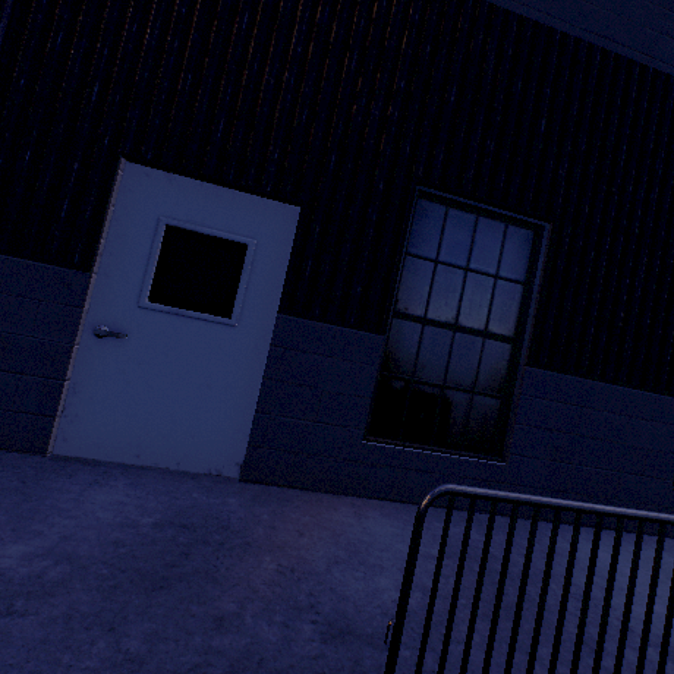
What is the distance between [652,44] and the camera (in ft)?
15.2

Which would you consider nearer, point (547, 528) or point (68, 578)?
point (68, 578)

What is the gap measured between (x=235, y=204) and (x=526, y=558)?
12.0ft

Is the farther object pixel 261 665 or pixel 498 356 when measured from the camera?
pixel 498 356

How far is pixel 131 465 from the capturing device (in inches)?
166

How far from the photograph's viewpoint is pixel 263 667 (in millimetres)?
2089

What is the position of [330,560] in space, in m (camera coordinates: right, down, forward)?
(-0.02, 1.43, 3.12)

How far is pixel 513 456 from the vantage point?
15.0 feet

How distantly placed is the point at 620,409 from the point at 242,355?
12.8 ft

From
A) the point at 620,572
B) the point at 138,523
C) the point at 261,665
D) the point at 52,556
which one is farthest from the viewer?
the point at 620,572

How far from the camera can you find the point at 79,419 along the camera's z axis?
4.18 m

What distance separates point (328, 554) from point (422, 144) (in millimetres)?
3595

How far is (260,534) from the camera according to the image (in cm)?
333

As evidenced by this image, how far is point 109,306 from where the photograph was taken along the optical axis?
417cm

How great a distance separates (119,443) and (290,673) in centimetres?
273

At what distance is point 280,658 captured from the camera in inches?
84.9

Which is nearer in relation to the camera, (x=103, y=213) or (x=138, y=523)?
(x=138, y=523)

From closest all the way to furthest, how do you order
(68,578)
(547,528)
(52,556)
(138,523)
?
(68,578) → (52,556) → (138,523) → (547,528)

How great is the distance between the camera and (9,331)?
4.01 metres

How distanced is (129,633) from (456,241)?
389 centimetres

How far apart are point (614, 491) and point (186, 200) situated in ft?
16.8

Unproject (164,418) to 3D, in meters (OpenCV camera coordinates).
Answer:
(-1.44, 0.68, 4.26)

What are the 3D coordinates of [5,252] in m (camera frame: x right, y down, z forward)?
(-2.55, -0.67, 3.93)
